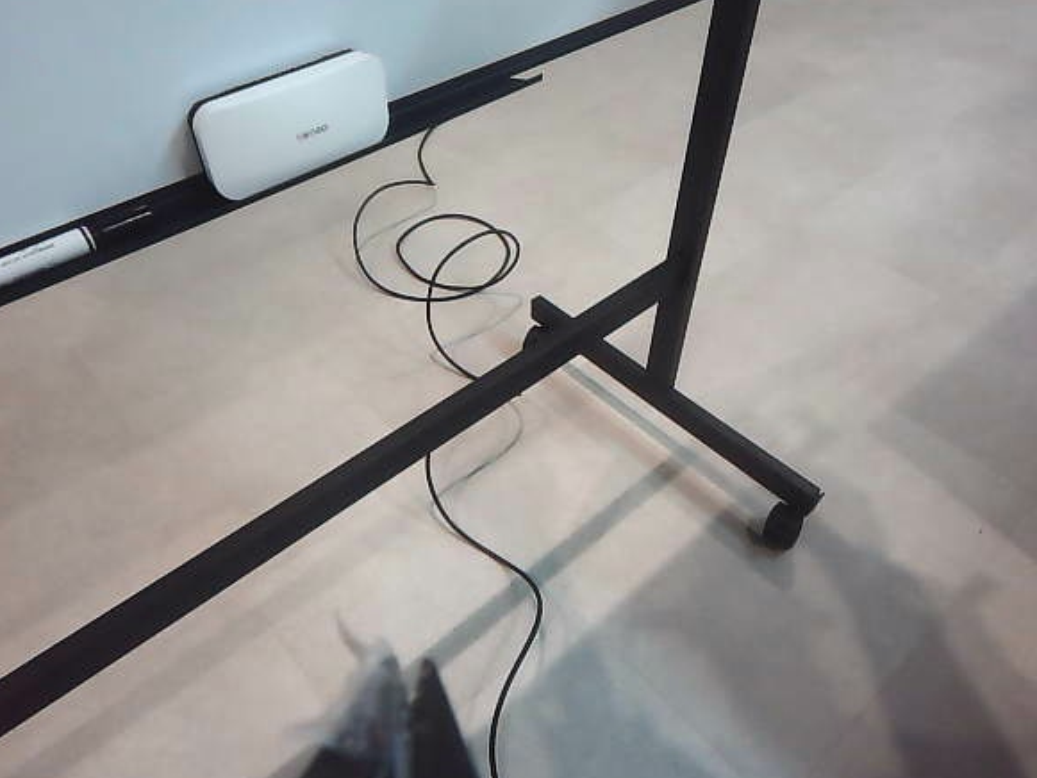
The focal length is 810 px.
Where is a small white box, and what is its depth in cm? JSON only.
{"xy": [266, 131], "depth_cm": 49.2}
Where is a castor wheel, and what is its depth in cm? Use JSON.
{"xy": [782, 523], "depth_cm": 106.6}
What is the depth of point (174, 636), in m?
1.032
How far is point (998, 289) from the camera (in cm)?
146.1
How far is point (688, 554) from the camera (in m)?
1.095
